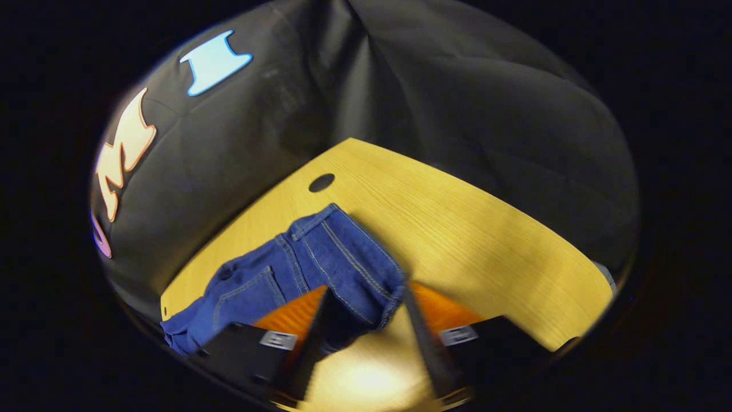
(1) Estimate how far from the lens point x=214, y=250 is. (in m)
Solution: The depth is 0.325 meters.
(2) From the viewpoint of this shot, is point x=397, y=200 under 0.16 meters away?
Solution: no
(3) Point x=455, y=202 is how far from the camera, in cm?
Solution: Point x=455, y=202 sits about 17.6 centimeters away.
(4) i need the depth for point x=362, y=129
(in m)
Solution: It's about 0.433 meters away.
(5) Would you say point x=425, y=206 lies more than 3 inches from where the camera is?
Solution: yes
